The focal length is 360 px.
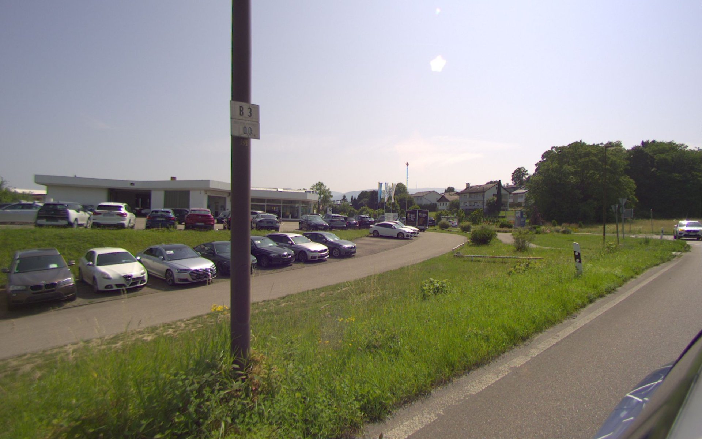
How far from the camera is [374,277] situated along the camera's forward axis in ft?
53.8

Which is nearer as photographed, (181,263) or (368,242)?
(181,263)

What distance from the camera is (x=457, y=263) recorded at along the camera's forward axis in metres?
19.3

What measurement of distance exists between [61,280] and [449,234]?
33.0m

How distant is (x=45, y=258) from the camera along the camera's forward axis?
1419cm

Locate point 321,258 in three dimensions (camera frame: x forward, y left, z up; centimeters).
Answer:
(2238, 153, -256)

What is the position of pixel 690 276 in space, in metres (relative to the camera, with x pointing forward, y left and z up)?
(9.75, -9.25, -1.58)

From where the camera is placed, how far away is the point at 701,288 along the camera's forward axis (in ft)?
25.9

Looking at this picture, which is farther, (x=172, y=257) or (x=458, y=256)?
(x=458, y=256)

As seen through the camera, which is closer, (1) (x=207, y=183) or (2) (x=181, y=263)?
(2) (x=181, y=263)

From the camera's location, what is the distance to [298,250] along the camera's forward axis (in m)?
21.5

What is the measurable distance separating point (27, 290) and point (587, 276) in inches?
642

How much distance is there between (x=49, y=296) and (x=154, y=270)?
4347mm

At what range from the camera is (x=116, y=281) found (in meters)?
13.9

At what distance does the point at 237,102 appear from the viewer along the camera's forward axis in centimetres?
264

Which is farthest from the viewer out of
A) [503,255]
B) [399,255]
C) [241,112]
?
[399,255]

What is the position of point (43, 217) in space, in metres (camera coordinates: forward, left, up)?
(19.06, 15.92, -0.12)

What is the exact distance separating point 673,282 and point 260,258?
55.3 ft

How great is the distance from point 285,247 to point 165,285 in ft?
22.1

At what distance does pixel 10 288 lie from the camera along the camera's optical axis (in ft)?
38.7

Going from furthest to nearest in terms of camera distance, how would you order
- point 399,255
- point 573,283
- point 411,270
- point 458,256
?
point 399,255 → point 458,256 → point 411,270 → point 573,283

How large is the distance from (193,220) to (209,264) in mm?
9058

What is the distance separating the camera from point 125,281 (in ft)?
46.4
